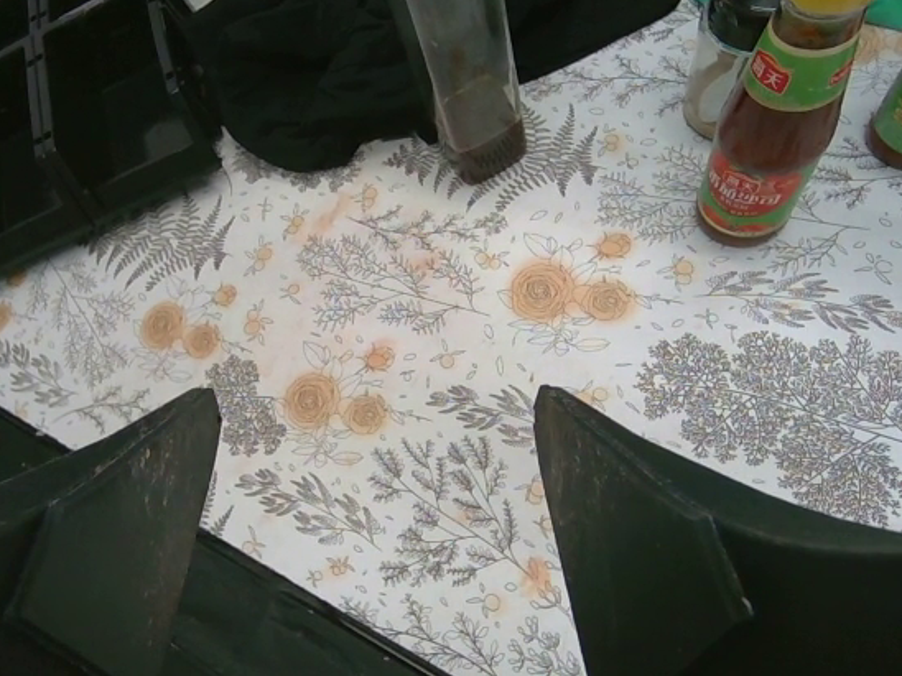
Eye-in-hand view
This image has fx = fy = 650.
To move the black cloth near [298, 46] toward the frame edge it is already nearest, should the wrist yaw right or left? right
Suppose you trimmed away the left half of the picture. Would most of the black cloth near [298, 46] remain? no
